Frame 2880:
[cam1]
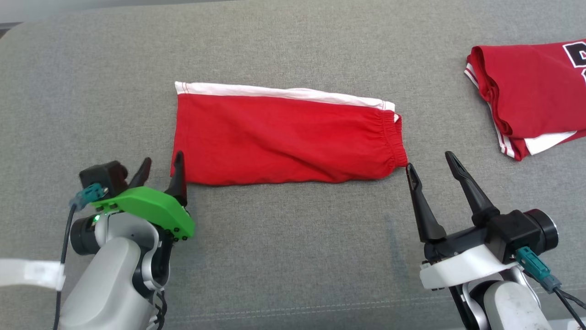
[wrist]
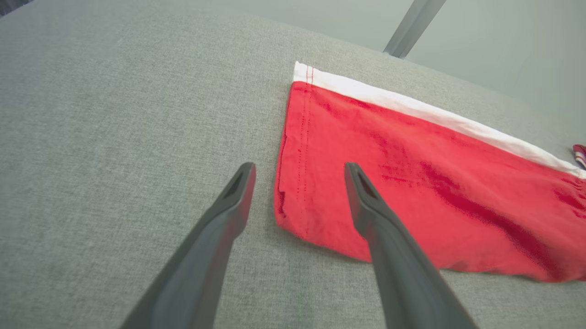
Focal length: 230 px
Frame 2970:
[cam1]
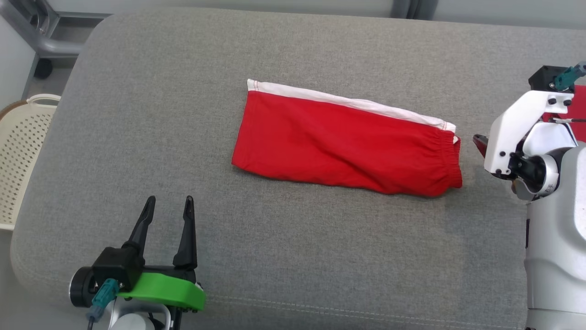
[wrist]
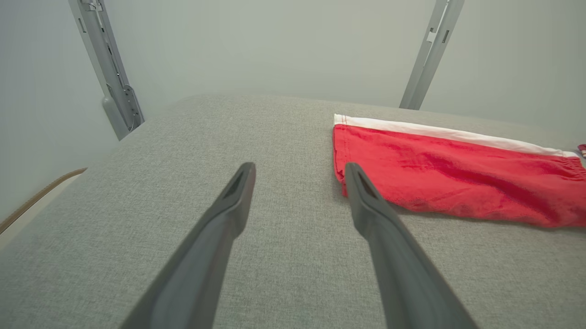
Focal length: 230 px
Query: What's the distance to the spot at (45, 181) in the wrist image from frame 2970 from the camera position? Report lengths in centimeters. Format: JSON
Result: {"estimate_cm": 49.4}
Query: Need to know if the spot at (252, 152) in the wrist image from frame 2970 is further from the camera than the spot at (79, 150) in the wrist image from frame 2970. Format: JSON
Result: {"estimate": false}
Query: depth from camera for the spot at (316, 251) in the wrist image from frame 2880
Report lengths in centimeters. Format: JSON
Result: {"estimate_cm": 14.3}
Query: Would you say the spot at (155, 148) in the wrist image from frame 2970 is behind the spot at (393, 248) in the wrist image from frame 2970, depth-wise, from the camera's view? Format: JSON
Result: {"estimate": true}
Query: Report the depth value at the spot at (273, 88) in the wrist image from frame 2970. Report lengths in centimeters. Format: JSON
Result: {"estimate_cm": 76.9}
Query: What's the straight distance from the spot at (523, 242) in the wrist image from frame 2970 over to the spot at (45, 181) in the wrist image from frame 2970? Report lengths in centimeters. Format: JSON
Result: {"estimate_cm": 86.2}
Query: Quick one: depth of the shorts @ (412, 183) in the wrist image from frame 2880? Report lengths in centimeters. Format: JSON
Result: {"estimate_cm": 16.7}
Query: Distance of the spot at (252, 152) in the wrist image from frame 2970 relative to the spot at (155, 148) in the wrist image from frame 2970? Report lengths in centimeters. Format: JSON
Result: {"estimate_cm": 13.5}
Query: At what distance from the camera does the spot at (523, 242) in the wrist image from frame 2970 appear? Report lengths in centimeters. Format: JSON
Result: {"estimate_cm": 20.9}
